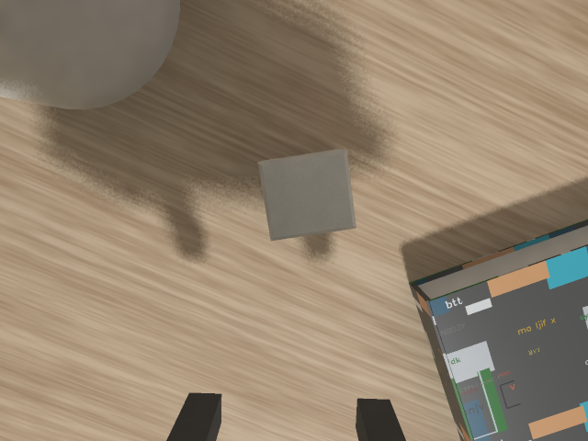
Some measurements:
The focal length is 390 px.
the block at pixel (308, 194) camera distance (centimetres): 12
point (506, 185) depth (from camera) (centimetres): 15
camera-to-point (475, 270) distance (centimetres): 15
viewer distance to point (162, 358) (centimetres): 16
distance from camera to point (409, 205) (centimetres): 15
